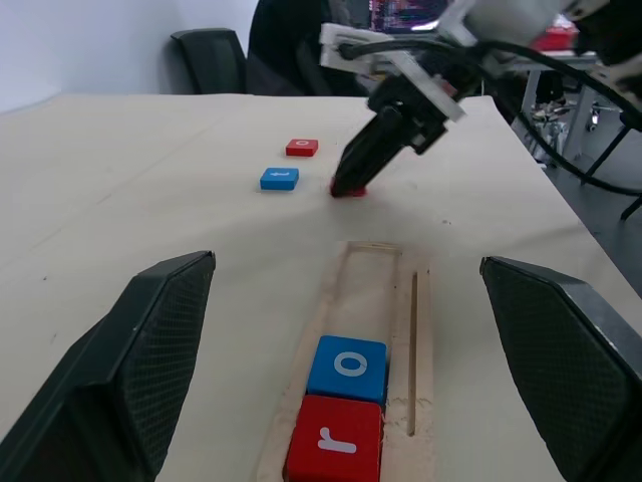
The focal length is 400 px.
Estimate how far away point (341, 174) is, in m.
0.306
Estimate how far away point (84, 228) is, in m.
0.296
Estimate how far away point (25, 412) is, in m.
0.054
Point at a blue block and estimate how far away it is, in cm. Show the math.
Location: (348, 366)
Edges: (313, 363), (386, 374)
Size in the image = √((386 - 313)² + (374 - 363)²) = 74 px
Actual size ≈ 2.9 cm
Distance = focal length · actual size / size in the image = 400 · 2.9 / 74 = 15.7 cm
